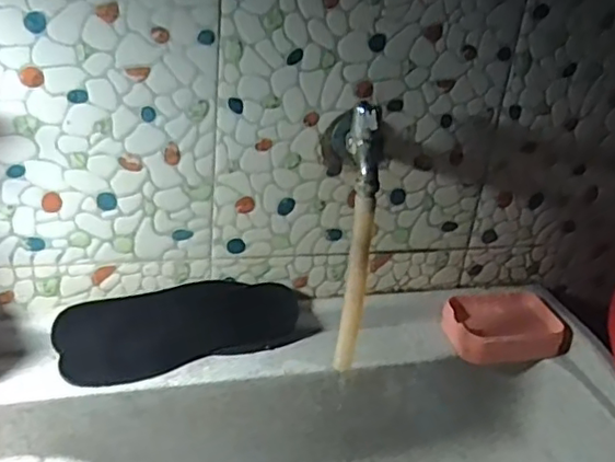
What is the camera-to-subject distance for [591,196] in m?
0.765

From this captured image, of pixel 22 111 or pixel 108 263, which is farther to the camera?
pixel 108 263

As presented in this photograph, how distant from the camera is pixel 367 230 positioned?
586 millimetres

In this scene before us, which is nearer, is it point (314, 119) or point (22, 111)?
point (22, 111)

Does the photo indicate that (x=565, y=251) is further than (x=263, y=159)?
Yes

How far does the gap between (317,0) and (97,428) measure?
448mm

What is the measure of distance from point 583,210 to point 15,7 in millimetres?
642

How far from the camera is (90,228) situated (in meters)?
0.626

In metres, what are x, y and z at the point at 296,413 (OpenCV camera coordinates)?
(-0.012, 0.191, 0.677)

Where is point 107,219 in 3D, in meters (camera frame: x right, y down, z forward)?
(-0.192, -0.011, 0.627)

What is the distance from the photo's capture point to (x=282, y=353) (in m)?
0.683

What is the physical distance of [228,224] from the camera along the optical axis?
2.171 feet

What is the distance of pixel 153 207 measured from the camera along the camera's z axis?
24.89 inches

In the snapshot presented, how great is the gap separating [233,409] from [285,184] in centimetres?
23.4

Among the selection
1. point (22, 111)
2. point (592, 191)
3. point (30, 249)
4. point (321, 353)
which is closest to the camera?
point (22, 111)

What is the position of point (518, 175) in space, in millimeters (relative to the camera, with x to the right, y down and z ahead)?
(237, -62, 721)

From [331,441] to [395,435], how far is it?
76 mm

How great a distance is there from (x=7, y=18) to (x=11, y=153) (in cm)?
11.7

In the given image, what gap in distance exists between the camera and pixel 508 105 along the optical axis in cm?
67.3

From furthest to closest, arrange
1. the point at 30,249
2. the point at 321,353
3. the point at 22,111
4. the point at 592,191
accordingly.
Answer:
the point at 592,191 → the point at 321,353 → the point at 30,249 → the point at 22,111

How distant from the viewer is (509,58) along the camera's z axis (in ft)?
2.132

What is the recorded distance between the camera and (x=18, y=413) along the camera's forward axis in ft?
1.949

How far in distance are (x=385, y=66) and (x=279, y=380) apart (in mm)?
328
